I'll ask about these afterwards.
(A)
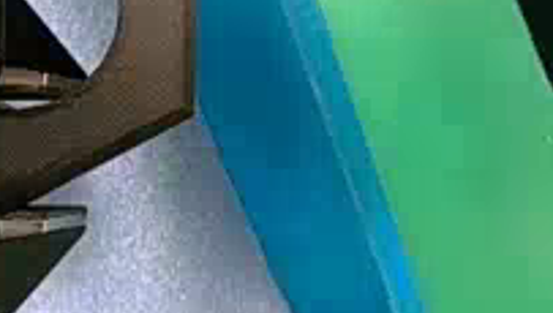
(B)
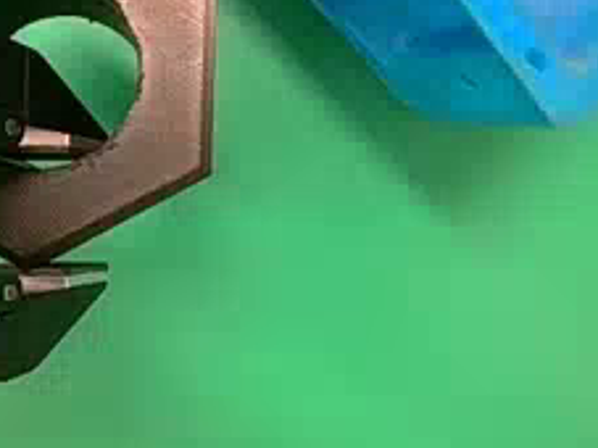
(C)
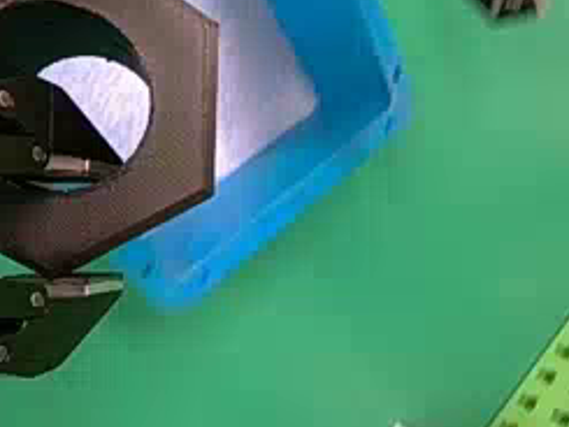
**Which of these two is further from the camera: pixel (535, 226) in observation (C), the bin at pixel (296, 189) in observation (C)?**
Pixel (535, 226) in observation (C), by depth.

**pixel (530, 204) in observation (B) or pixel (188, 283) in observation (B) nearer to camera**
The closer one is pixel (188, 283) in observation (B).

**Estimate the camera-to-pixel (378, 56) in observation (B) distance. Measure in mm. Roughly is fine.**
Pixel (378, 56) in observation (B) sits about 254 mm away.

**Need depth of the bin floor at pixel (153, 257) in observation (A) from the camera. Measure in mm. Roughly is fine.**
Approximately 293 mm.

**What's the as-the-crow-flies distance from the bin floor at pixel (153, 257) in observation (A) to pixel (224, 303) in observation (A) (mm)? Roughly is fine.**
Estimated: 47 mm.

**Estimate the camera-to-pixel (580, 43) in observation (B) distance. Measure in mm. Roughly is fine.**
Approximately 209 mm.

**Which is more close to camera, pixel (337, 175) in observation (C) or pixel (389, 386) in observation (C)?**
Going with pixel (337, 175) in observation (C).

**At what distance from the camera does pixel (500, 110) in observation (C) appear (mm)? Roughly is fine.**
Somewhere near 583 mm.

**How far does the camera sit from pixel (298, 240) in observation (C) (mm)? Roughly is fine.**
Somewhere near 462 mm.

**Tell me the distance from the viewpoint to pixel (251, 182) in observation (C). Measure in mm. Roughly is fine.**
I'd say 367 mm.

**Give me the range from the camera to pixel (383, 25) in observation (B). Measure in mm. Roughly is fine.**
242 mm, roughly.

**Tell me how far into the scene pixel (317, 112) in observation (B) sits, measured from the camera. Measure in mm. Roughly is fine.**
Estimated at 284 mm.

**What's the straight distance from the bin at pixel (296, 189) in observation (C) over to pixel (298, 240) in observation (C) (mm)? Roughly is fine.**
Estimated: 136 mm.

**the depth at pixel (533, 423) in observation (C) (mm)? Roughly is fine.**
Roughly 630 mm from the viewpoint.

